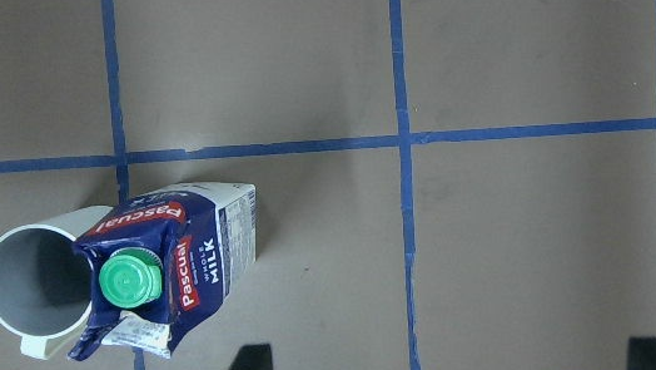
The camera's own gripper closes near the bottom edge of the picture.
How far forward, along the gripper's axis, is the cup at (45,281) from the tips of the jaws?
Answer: About 11.7in.
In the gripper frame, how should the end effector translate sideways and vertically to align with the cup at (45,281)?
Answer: Left: 11.8in; down: 3.4in.
